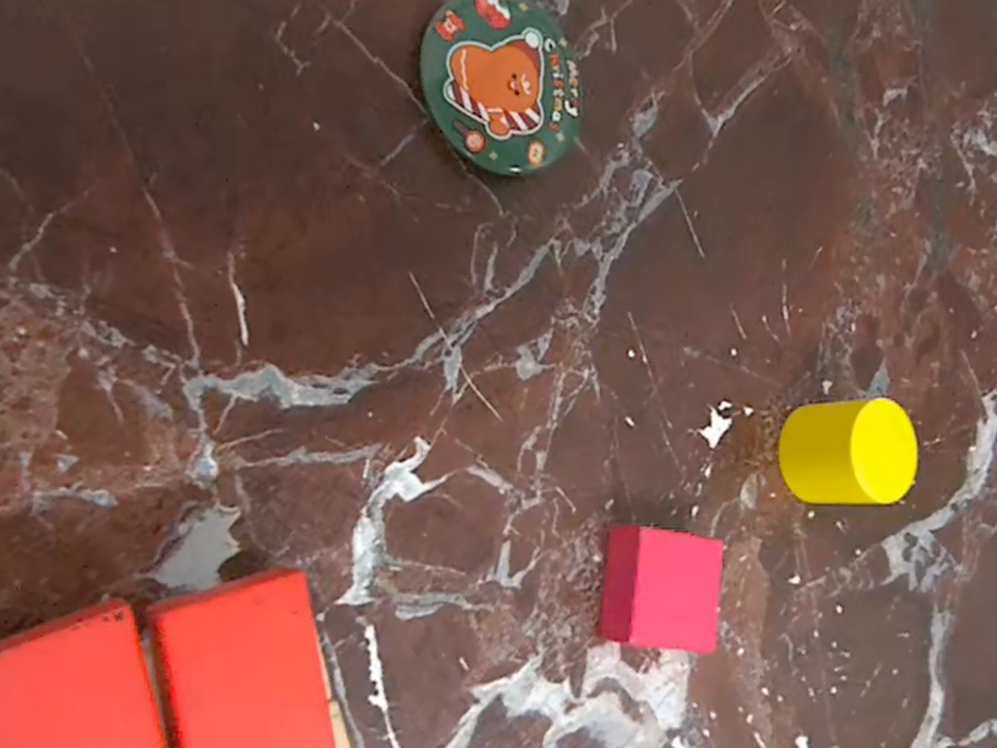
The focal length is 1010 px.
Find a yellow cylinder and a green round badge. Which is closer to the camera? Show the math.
Yellow cylinder: at (844, 445), depth ≈ 30.3 cm
Green round badge: at (495, 51), depth ≈ 27.4 cm
Compare the depths: 27.4 < 30.3
Answer: green round badge
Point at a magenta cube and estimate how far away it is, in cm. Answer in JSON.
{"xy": [664, 570], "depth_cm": 27.8}
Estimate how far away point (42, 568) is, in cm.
21.2
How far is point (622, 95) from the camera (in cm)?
30.7
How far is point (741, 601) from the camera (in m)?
0.31
